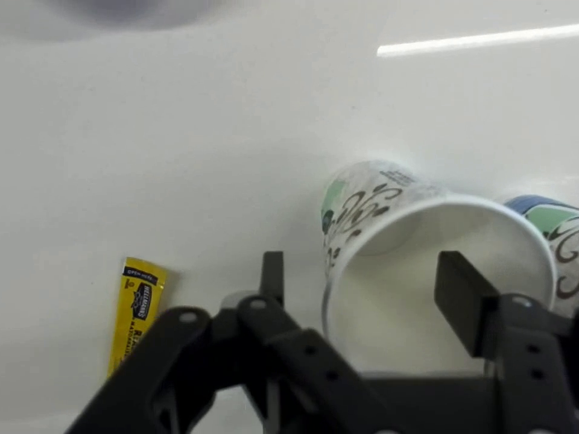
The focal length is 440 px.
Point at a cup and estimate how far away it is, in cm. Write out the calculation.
Location: (397, 219)
Endpoints: (326, 268), (554, 265)
Size in pixels = √((554 - 326)² + (268 - 265)²) = 228 px
True size ≈ 8.3 cm
Distance = focal length · true size / size in pixels = 440 · 8.3 / 228 = 16.0 cm
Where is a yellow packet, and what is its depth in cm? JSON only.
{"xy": [142, 282], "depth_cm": 27.4}
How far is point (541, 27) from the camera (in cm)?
23.2
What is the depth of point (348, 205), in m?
0.197
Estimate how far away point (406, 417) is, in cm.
8.3
